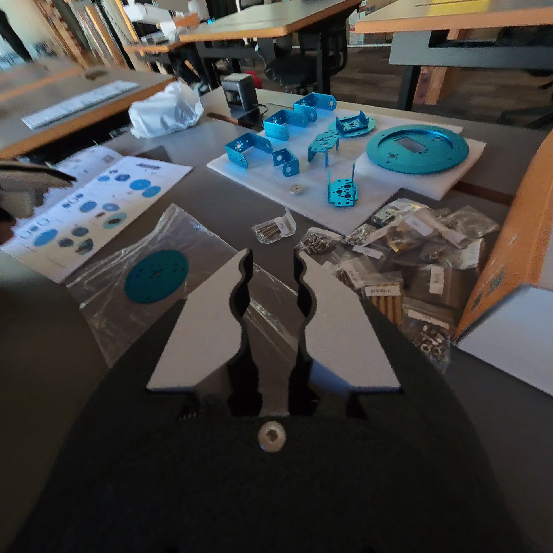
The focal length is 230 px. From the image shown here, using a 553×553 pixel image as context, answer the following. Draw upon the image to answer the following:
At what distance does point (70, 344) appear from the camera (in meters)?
0.250

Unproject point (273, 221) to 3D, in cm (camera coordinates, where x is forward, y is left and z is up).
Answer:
(30.1, 0.4, 7.2)

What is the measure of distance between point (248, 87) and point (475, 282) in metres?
0.600

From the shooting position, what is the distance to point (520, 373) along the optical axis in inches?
6.17

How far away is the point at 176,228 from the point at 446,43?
116.8 cm

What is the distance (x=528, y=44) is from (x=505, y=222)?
3.082 feet

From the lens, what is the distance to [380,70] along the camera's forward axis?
2.697 metres

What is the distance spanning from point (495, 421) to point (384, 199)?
236 mm

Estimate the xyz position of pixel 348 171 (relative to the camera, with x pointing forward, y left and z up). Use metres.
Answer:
(0.338, -0.105, 0.153)

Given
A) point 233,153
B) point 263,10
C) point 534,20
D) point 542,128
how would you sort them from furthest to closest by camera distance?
1. point 263,10
2. point 542,128
3. point 534,20
4. point 233,153

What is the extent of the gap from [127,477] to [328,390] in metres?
0.050

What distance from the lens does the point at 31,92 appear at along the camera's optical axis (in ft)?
4.479

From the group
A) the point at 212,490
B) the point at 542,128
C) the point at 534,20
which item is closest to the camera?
the point at 212,490

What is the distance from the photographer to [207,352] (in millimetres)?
73

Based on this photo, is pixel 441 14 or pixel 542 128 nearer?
pixel 441 14

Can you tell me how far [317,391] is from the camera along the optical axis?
73 mm

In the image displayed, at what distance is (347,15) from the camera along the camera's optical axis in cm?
135.3

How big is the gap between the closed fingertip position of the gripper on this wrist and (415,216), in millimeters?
184

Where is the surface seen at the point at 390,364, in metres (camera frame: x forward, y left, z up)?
(0.069, -0.034, -0.026)

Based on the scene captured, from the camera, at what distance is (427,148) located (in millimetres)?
308

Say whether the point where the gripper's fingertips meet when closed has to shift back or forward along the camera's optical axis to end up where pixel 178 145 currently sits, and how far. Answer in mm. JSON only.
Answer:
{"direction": "forward", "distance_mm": 367}

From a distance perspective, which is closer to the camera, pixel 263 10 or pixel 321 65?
pixel 321 65

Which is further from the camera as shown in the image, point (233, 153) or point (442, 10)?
point (442, 10)

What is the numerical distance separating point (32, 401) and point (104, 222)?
268 millimetres

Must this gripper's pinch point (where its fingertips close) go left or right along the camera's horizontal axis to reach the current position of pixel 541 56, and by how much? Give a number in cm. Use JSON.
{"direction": "right", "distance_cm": 76.8}

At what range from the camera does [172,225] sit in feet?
1.088

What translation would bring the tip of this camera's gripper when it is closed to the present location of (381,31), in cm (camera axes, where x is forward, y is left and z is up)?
(70.9, -39.2, 89.4)
